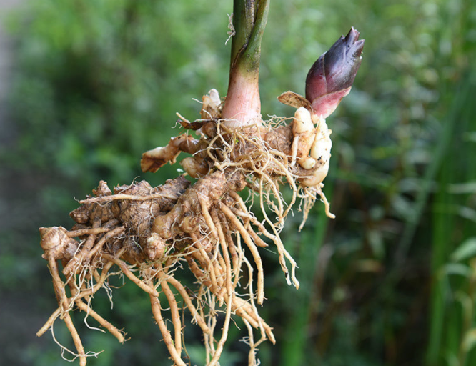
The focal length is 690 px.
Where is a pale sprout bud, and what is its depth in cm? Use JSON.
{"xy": [301, 121], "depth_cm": 36.1}
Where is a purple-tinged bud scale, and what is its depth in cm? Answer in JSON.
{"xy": [334, 73], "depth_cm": 35.4}
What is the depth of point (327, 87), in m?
0.36
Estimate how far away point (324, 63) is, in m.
0.35
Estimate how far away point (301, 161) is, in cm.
37.2
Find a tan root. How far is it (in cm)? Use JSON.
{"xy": [194, 229], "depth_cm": 35.3}
